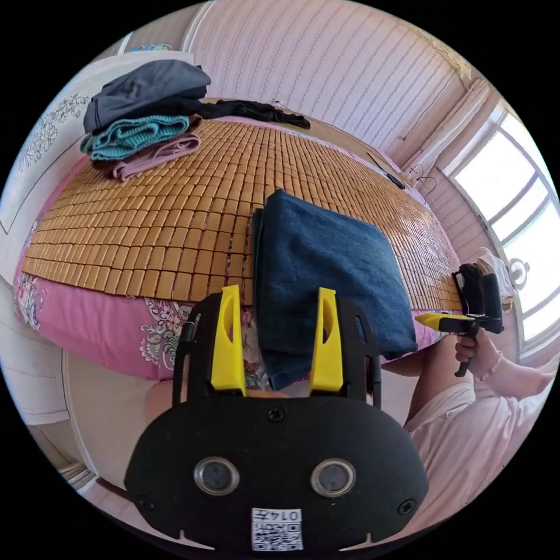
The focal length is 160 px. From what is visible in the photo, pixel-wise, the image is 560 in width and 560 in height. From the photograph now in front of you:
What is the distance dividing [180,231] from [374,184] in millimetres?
936

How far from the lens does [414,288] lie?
43.0cm

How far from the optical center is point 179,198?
0.287 m

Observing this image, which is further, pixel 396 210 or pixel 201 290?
pixel 396 210

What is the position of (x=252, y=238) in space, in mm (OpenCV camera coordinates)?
(-56, -90, 300)

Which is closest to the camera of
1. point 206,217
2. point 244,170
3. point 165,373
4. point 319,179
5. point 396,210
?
point 165,373

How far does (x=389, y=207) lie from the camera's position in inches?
24.66

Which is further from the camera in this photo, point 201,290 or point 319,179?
point 319,179

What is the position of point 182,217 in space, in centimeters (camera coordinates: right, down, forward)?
(-19.4, -13.3, 27.1)

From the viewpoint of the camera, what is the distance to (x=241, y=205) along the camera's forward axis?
1.076 feet

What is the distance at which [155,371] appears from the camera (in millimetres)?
182

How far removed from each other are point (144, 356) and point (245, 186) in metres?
0.415

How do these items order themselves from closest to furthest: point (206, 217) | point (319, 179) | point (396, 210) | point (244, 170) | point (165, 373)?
point (165, 373), point (206, 217), point (244, 170), point (319, 179), point (396, 210)

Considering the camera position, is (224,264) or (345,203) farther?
(345,203)

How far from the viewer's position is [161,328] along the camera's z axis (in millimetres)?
199

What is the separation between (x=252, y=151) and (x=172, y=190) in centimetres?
33.4

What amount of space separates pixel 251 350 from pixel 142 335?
170 mm

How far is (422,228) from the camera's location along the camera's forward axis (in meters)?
0.715

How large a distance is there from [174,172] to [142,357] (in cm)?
44.5

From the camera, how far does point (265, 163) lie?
1.446 feet

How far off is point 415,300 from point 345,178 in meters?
0.552

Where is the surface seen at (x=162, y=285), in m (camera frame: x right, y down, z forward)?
(-0.186, 0.000, 0.216)

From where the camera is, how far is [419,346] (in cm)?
38.3
